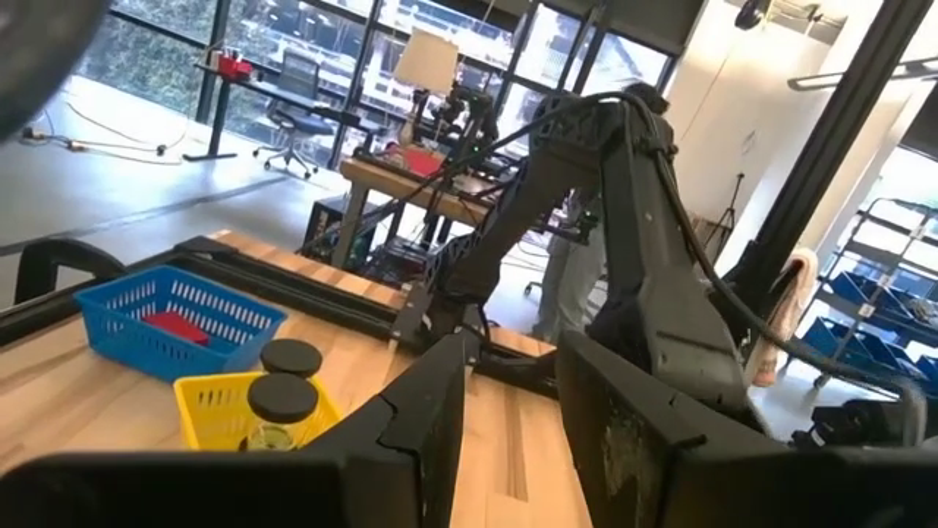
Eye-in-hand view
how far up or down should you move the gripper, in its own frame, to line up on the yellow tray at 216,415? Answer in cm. Down: 18.6 centimeters.
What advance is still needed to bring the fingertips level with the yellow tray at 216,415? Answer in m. Roughly 0.219 meters.
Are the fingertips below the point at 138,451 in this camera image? No.
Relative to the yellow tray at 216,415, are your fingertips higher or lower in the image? Higher.
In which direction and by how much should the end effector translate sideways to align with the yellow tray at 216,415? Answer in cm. Left: 21.7 centimeters.
